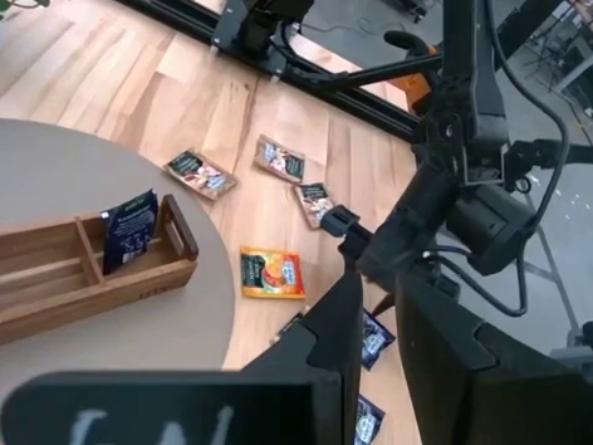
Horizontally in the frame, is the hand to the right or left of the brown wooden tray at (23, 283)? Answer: right
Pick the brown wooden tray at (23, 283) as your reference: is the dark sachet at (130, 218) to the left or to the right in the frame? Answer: right
